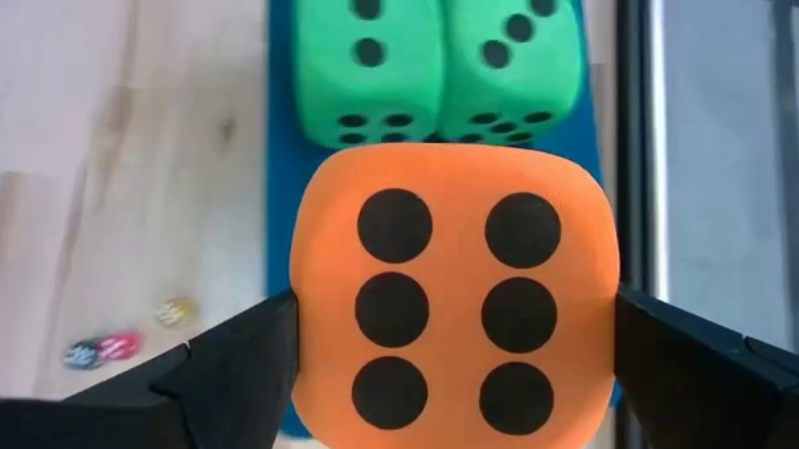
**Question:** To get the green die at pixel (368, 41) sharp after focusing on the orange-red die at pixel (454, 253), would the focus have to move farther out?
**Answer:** yes

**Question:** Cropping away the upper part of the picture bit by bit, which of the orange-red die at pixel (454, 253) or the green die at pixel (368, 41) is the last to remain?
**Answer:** the orange-red die

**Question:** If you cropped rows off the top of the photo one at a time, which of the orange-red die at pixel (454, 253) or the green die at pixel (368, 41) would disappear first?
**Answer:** the green die

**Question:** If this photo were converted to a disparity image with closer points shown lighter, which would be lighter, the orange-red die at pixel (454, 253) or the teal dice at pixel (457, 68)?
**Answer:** the orange-red die

